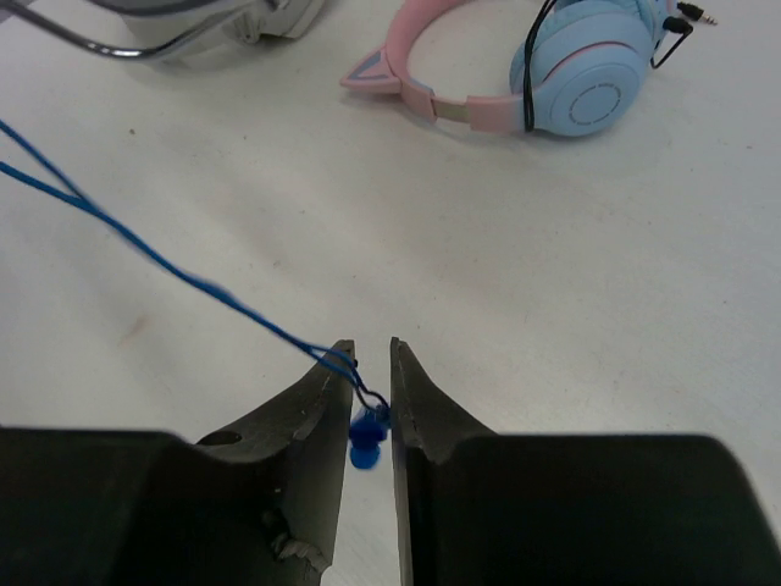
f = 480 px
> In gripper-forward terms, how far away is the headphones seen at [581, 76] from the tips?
21.4 cm
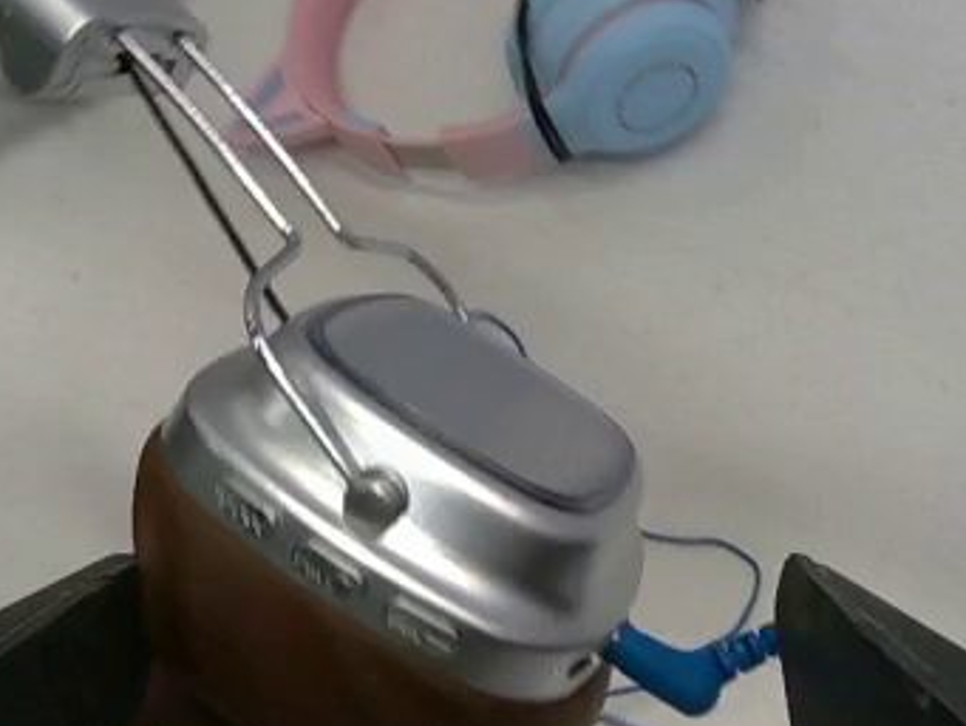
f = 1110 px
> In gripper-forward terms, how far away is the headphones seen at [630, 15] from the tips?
29.1 cm
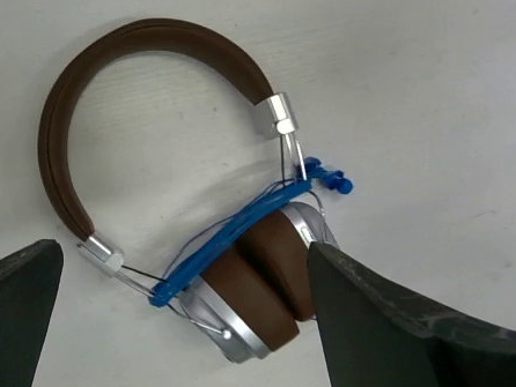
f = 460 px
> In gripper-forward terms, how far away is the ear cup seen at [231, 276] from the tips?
4.9 cm
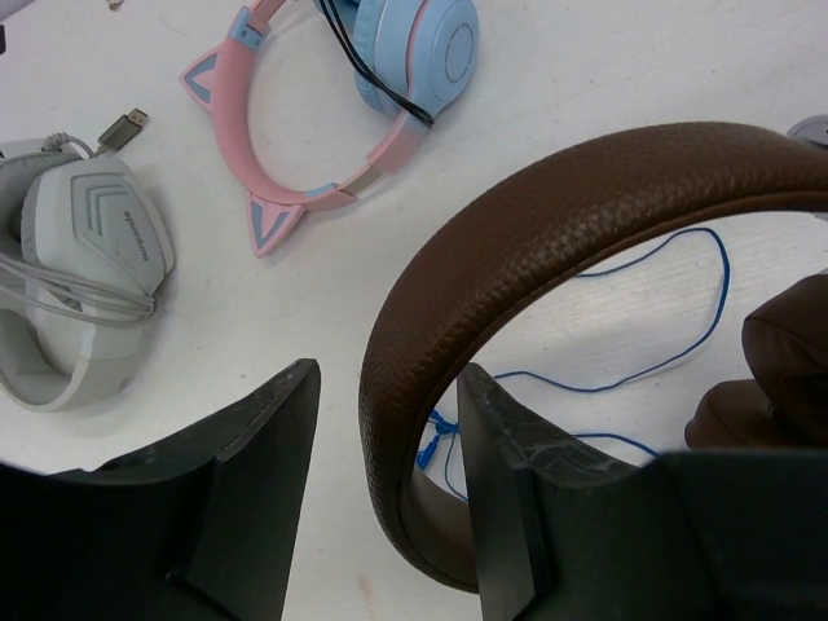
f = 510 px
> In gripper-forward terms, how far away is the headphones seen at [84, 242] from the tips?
17.2 cm
